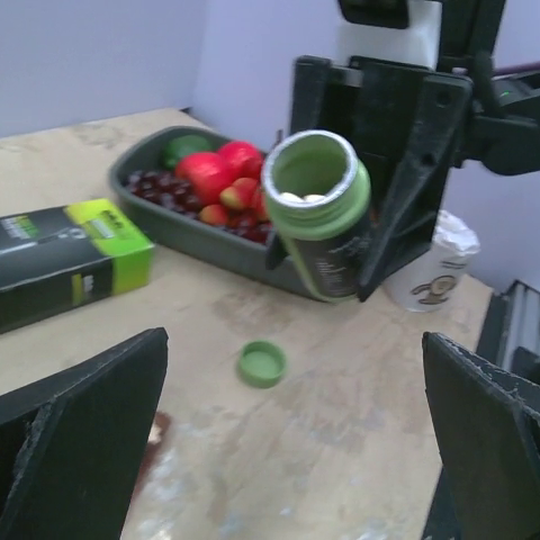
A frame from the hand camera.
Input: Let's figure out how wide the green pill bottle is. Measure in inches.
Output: 1.8 in
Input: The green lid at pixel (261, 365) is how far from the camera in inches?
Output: Its depth is about 17.7 in.
